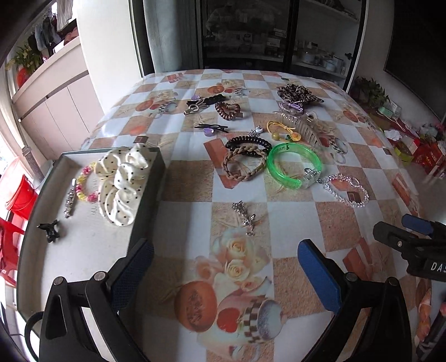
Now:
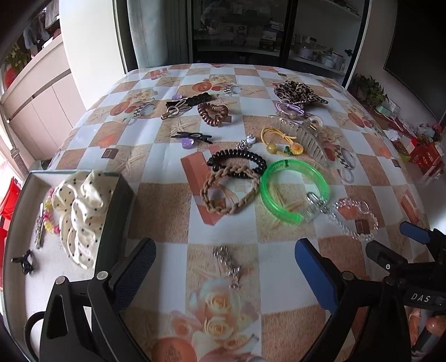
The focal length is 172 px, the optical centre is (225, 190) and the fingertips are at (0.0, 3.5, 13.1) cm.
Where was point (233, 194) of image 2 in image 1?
[246, 168]
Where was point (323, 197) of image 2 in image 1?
[317, 169]
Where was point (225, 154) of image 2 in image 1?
[239, 140]
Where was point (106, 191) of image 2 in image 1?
[148, 160]
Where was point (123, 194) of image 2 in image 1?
[160, 165]
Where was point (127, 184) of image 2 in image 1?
[162, 159]
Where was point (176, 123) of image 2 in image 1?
[197, 118]
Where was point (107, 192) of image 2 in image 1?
[148, 160]
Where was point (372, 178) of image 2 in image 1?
[363, 161]
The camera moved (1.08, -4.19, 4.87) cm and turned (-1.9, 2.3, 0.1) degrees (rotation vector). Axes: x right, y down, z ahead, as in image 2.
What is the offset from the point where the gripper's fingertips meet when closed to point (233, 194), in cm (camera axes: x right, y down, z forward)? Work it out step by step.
Match in image 1: (246, 168)
Lens distortion: small
Corrected for the turn = (246, 168) rotated by (1.9, -2.3, -0.1) degrees = (239, 162)
Disparity in y = 162 - 194 = -32 px
Pixels from centre = 162 - 190 = -28 px
Depth = (focal length * move down - pixels from centre * move ahead) / disparity = (172 * (-4.19) - (-28) * 4.87) / (-32) = (-720.68 - (-136.36)) / (-32) = -584.32 / (-32) = 18.3 cm
Right of the camera = (x - centre x) * depth / focal length = (233 - 225) * 18.3 / 172 = 0.9 cm
Down from the camera = (y - centre y) * depth / focal length = (194 - 190) * 18.3 / 172 = 0.4 cm
Offset = (right, down, depth) - fingertips = (0.9, 0.4, 18.3) - (0.0, 3.5, 13.1) = (0.9, -3.1, 5.2) cm
Is that point where the fingertips would close? no
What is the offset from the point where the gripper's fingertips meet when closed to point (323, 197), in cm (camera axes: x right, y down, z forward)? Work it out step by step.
Match in image 1: (317, 169)
Lens distortion: too large to triangulate
Depth ≈ 16.4 cm
Right of the camera ≈ 10.6 cm
Down from the camera ≈ 0.8 cm
Offset = (right, down, depth) - fingertips = (10.6, 0.8, 16.4) - (0.0, 3.5, 13.1) = (10.6, -2.7, 3.3) cm
Is that point where the fingertips would close? no
